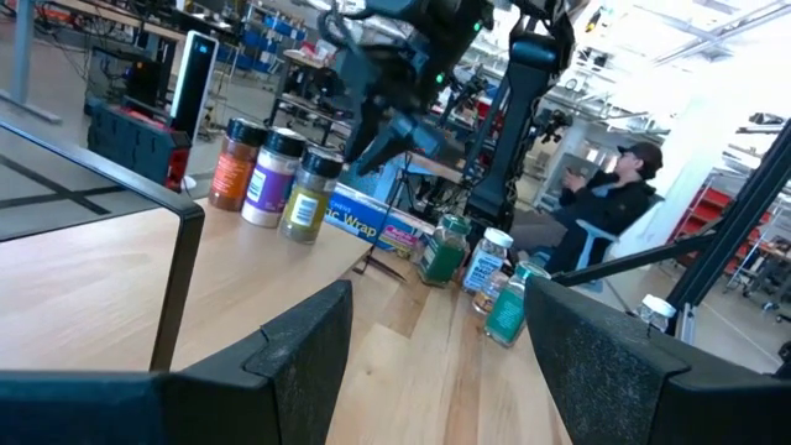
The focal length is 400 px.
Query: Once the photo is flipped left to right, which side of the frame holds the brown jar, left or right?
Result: right
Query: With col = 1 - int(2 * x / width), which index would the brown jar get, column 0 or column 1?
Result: column 1
